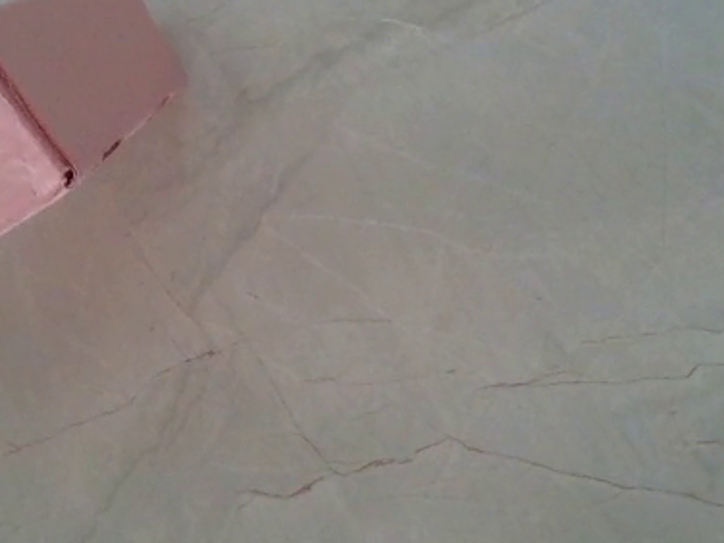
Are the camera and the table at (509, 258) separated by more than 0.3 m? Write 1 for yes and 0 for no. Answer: 0
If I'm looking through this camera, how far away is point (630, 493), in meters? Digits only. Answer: 0.175
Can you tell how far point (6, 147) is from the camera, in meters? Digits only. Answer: 0.171
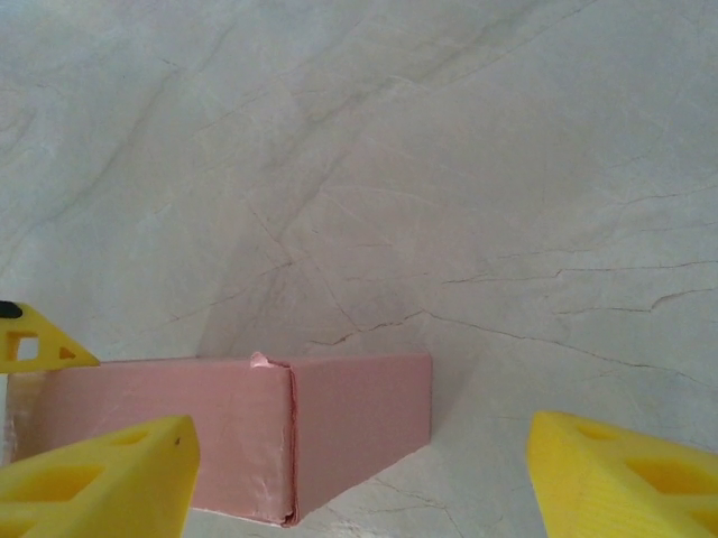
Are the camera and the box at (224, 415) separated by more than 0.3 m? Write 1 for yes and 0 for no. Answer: 0
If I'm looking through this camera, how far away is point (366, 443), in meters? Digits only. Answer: 0.149
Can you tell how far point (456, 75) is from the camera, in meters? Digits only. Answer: 0.212
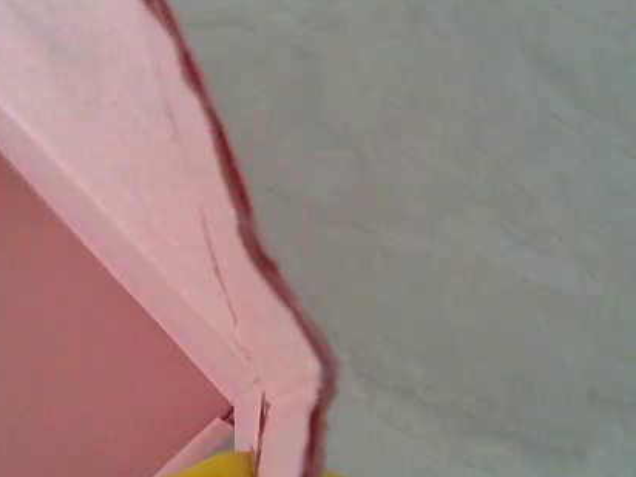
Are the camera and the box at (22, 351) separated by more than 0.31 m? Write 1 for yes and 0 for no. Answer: 0
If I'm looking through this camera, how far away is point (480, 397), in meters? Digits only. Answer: 0.237
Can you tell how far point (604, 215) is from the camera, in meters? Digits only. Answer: 0.261
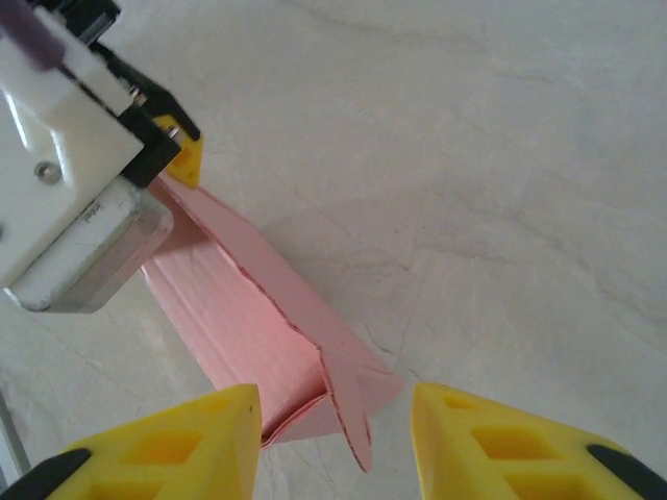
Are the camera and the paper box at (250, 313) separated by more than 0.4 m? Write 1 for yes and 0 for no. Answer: 0
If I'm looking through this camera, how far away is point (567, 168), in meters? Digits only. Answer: 0.274
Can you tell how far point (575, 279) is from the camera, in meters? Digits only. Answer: 0.253
